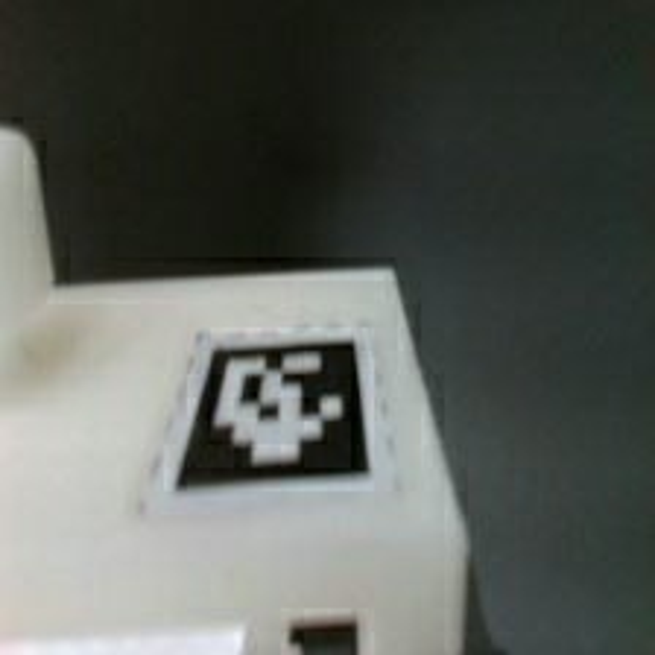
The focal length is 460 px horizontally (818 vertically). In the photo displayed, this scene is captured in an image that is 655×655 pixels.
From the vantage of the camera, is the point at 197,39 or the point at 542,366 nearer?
the point at 197,39

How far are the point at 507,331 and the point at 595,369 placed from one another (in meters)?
0.029

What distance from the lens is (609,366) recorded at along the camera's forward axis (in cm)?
13.8

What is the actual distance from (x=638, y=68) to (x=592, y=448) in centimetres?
6.4

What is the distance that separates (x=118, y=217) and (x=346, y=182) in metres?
0.060

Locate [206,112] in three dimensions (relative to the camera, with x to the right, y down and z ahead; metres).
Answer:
(-0.032, -0.030, 0.117)

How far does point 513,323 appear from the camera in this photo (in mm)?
133

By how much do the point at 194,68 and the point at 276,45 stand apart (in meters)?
0.020

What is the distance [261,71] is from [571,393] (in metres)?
0.104

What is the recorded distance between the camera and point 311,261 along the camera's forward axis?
126mm

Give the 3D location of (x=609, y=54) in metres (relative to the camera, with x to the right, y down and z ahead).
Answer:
(0.071, -0.039, 0.119)

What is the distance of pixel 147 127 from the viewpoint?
0.383 ft

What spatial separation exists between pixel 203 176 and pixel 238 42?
2.1cm

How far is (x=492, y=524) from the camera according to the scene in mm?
147

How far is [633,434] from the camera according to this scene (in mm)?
143

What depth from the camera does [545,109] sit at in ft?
0.397

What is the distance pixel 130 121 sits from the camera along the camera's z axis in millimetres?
116

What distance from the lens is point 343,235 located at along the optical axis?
0.411ft

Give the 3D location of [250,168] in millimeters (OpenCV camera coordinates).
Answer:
(-21, -23, 120)
